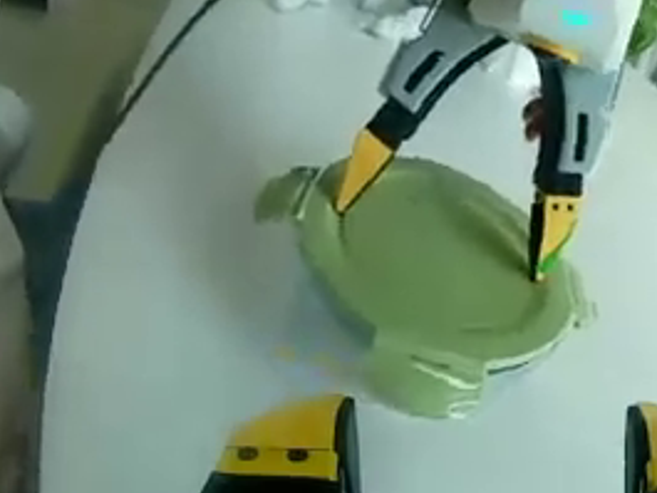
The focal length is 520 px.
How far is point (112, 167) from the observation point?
0.376 m

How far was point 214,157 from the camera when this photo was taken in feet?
1.384

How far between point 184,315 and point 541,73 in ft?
0.800

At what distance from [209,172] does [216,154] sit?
0.085 ft

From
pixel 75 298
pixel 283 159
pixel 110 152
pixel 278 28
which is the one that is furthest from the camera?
pixel 278 28

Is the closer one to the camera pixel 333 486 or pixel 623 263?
pixel 333 486

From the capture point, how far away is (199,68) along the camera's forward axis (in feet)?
1.718

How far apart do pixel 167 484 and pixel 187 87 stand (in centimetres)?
37.1

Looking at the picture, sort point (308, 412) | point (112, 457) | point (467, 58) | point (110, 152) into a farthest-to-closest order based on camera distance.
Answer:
point (110, 152), point (467, 58), point (112, 457), point (308, 412)

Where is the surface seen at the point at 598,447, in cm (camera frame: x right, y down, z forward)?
(16.1, 13.7, 29.0)

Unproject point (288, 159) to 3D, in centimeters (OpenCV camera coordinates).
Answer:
(-3.5, -7.2, 44.9)

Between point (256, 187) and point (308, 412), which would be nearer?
point (308, 412)

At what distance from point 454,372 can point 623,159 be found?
0.613 metres

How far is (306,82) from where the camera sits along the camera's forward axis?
1.862 ft

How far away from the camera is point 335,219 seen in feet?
0.933

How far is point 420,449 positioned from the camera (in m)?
0.273

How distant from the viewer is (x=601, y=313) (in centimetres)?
39.5

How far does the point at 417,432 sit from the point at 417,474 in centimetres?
2.7

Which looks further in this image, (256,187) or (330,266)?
(256,187)

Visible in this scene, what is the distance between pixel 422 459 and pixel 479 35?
226 mm

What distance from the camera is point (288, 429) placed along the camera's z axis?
10.0 centimetres

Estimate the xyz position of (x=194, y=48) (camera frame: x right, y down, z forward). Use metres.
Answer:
(-0.162, -0.209, 0.553)

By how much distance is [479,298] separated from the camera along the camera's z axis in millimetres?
271
